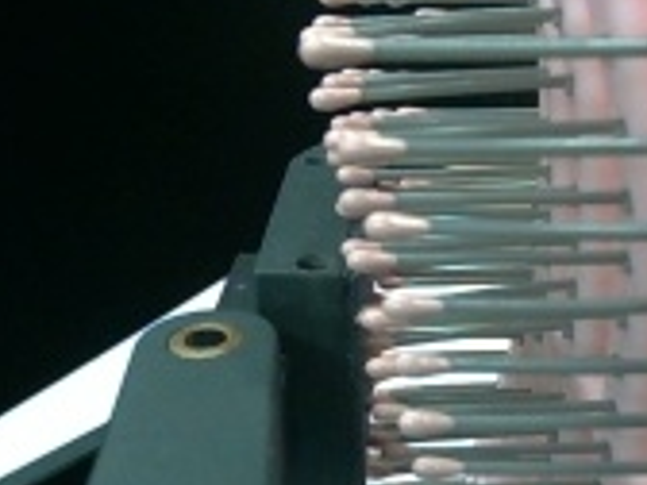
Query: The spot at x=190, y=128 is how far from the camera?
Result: ~1.26 m
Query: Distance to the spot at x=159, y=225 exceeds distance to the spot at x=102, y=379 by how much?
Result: ~0.73 m
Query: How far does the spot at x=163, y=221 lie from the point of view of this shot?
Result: ~1.28 m
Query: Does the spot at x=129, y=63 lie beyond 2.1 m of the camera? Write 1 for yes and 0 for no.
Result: 0
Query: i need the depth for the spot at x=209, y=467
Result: ~0.06 m
